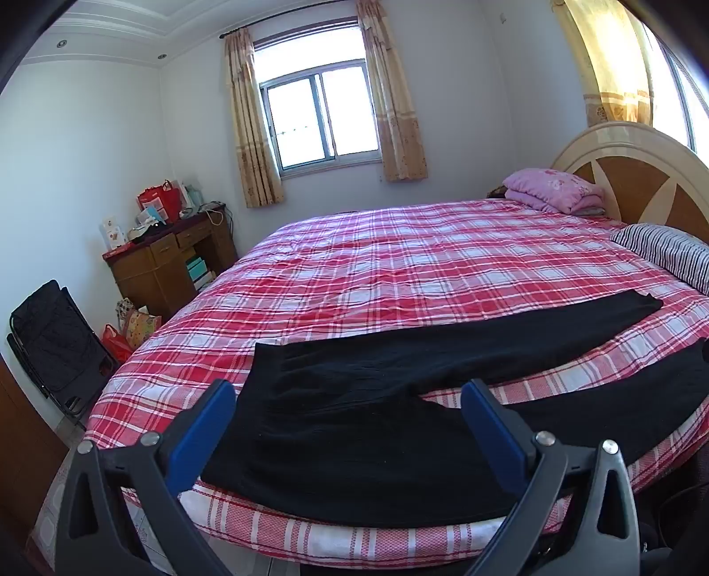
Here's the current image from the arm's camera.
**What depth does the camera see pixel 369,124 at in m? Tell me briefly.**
I'd estimate 2.03 m.

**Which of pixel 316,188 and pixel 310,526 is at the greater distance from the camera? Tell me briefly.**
Pixel 316,188.

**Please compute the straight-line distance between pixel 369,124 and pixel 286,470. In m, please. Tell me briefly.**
That's roughly 2.52 m.

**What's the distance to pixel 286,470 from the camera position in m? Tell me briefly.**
That's 0.26 m.

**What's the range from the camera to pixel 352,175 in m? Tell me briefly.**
The depth is 2.21 m.

